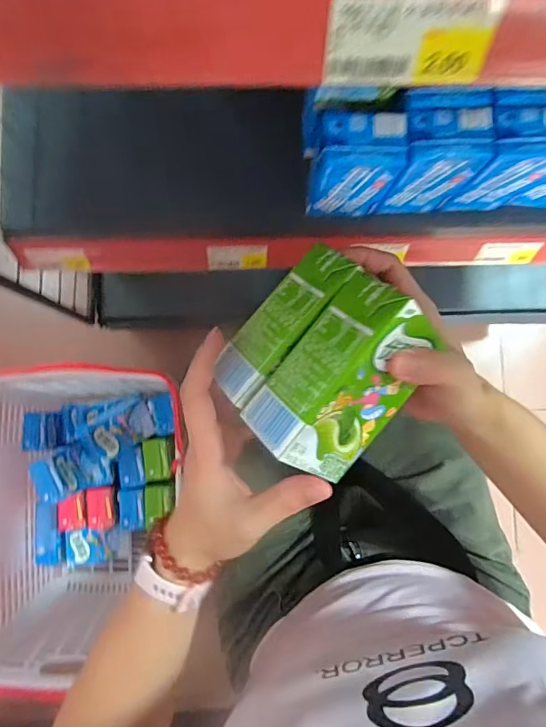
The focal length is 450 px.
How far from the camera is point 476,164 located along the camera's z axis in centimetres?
36.5

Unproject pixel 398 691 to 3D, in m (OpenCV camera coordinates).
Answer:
(0.065, 0.171, 0.238)

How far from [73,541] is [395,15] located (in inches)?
32.59

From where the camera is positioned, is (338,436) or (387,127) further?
(387,127)

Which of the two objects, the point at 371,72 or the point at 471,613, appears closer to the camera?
the point at 371,72

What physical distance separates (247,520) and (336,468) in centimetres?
5.9

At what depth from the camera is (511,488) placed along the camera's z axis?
333 mm

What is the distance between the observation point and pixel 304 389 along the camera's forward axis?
0.778ft

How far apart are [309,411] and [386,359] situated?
0.05 meters

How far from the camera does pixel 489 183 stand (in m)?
0.40

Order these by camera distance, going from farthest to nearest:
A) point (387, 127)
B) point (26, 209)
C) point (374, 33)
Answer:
point (26, 209) > point (387, 127) > point (374, 33)

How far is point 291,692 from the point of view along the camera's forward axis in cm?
25.2

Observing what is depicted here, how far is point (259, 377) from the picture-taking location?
0.848ft

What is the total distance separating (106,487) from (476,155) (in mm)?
681

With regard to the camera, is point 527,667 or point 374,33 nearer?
point 374,33

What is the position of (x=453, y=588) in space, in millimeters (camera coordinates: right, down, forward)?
(151, 189, 383)

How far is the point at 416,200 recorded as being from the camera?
1.398 ft

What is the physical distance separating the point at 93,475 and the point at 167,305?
11.86 inches

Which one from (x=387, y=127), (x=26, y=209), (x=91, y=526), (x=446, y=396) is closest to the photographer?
(x=446, y=396)

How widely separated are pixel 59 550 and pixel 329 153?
0.76 m

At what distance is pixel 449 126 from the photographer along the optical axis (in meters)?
0.35

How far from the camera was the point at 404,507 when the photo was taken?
48.8 cm

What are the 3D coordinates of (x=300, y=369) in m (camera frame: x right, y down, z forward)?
(0.015, 0.003, 0.243)
